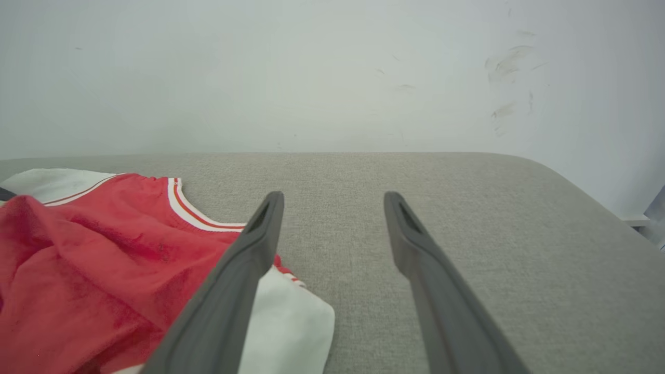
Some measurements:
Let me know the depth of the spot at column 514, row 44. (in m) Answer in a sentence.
The spot at column 514, row 44 has a depth from the camera of 0.452 m.
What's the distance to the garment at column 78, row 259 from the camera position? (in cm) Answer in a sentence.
Looking through the camera, the garment at column 78, row 259 is about 15.2 cm away.
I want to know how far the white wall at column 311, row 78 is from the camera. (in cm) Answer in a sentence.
The range from the camera to the white wall at column 311, row 78 is 49.2 cm.
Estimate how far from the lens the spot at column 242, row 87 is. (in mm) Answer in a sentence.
The spot at column 242, row 87 sits 503 mm from the camera.
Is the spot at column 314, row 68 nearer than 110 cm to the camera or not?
Yes.
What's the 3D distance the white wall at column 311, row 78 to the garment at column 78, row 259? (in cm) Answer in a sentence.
Taking depth into account, the white wall at column 311, row 78 and the garment at column 78, row 259 are 44.2 cm apart.
